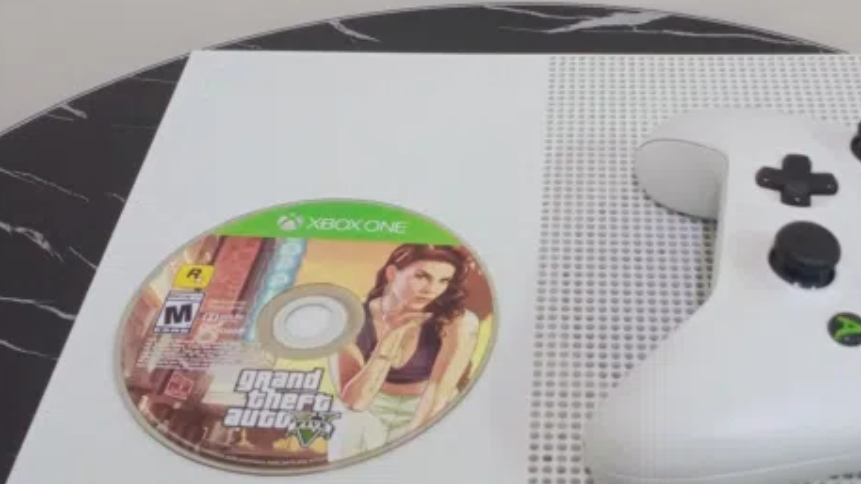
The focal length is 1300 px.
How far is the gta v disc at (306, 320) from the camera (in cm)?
41.3
